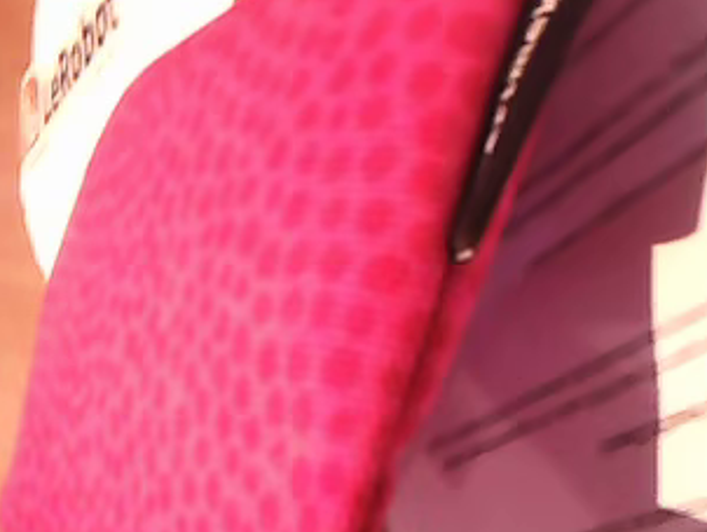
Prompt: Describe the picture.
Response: A blurry close-up shows a bright pink item with a bumpy-looking pattern, a slim black item with pale lettering along its edge, a white item marked LeRobot, and a shadowed area on the right.

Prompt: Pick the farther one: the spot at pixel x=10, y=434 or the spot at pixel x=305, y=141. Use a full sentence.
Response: Looking at the spot at pixel x=10, y=434 and the spot at pixel x=305, y=141, the one further back is the spot at pixel x=10, y=434.

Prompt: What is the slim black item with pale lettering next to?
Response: The pink textured item

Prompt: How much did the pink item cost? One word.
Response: Unknown

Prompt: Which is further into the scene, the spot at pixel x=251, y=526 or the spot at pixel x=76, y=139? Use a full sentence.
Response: As for the spot at pixel x=251, y=526 and the spot at pixel x=76, y=139, the farther away is the spot at pixel x=76, y=139.

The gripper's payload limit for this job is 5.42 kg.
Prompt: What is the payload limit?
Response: 5.42 kg

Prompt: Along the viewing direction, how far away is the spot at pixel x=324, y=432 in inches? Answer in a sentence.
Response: The distance from the camera to the spot at pixel x=324, y=432 comes out to 5.3 inches.

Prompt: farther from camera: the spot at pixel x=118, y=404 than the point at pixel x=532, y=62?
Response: Yes

